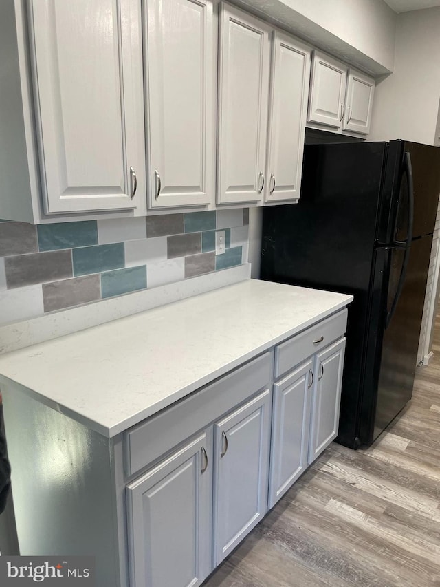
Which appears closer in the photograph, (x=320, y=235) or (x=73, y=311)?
(x=73, y=311)

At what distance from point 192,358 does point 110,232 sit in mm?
646

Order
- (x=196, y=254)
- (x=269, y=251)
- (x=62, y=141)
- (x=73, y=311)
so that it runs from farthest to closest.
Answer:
(x=269, y=251)
(x=196, y=254)
(x=73, y=311)
(x=62, y=141)

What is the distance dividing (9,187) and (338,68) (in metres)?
1.93

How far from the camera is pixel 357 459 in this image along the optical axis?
2418mm

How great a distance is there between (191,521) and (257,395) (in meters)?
0.48

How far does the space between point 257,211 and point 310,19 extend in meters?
0.98

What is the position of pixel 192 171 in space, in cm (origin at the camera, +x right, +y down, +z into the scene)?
(-10, -45, 165)

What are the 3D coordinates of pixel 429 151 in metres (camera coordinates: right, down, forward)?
(1.10, -0.75, 2.34)

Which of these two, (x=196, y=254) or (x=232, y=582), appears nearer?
(x=232, y=582)

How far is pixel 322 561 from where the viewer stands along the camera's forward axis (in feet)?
5.78

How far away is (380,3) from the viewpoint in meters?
2.56

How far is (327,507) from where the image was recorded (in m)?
2.06

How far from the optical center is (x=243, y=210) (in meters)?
2.43

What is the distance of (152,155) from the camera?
148cm

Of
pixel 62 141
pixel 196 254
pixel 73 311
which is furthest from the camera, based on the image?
pixel 196 254

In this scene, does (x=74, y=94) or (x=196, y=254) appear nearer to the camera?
(x=74, y=94)

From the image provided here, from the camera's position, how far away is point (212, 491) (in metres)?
1.47

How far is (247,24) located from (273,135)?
456 millimetres

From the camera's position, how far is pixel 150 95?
1430 millimetres

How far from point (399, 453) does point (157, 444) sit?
5.90 feet

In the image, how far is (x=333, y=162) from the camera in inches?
89.7

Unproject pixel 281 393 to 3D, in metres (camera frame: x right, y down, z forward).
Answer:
(0.25, 0.40, 1.79)
